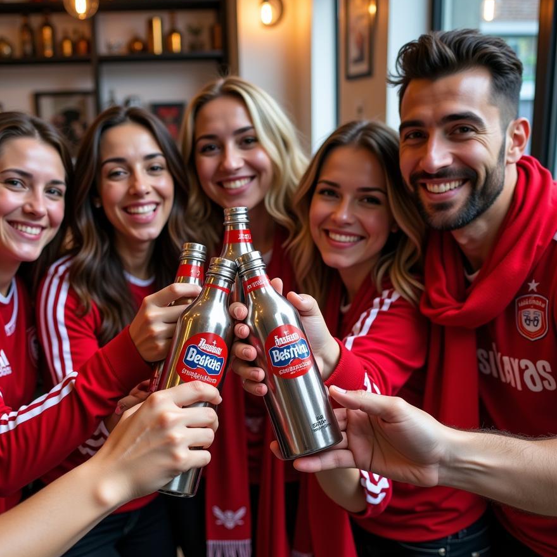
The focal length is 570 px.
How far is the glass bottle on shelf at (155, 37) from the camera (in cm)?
466.8
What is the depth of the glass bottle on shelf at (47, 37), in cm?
462.1
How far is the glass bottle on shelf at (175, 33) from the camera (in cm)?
469.5
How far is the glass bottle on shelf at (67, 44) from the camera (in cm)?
464.5
